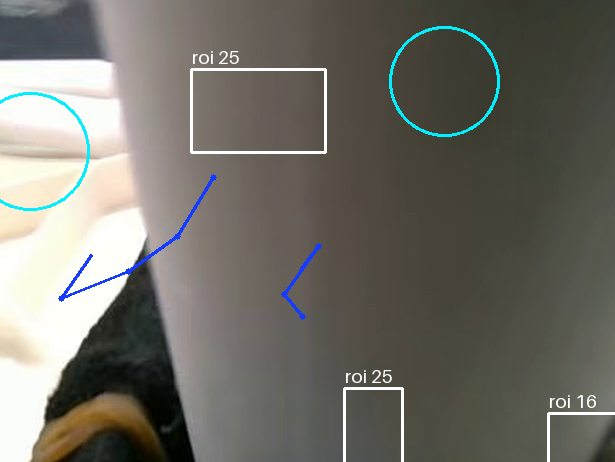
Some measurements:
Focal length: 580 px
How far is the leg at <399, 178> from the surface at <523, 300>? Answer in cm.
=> 2
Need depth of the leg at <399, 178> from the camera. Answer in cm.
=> 5
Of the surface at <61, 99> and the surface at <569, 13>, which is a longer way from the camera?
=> surface at <61, 99>
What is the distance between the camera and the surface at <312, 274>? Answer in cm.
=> 5
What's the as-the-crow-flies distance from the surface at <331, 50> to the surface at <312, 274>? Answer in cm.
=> 2
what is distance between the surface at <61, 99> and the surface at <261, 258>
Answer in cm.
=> 30
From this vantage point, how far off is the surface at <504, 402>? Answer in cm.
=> 6
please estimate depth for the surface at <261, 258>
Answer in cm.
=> 5
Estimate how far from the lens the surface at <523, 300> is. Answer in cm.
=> 6
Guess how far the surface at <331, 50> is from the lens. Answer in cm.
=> 4
